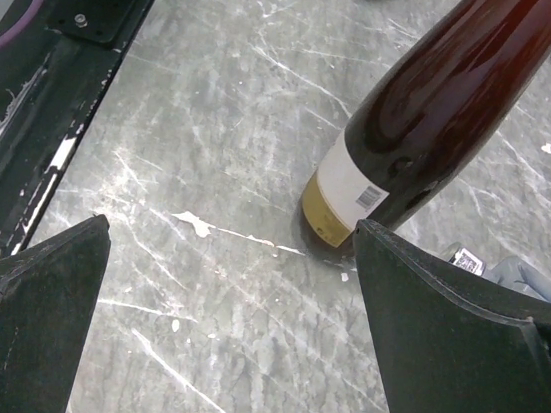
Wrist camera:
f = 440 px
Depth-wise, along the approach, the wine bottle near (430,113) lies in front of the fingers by 9 cm.
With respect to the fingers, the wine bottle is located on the right.
